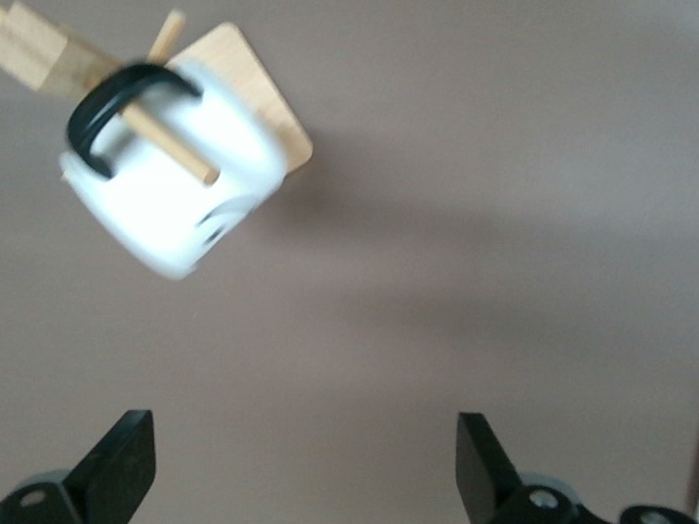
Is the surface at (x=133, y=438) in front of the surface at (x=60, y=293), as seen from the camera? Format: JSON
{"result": true}

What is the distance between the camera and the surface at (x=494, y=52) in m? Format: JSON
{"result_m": 0.532}

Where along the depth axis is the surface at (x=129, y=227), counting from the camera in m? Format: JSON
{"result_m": 0.256}

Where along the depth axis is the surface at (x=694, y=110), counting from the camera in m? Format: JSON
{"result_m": 0.549}

